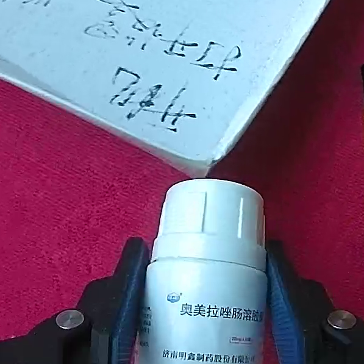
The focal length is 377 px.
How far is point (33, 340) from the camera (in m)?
0.069
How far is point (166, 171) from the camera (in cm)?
14.9
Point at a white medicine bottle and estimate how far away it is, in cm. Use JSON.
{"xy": [203, 297], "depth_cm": 9.1}
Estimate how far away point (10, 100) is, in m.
0.149
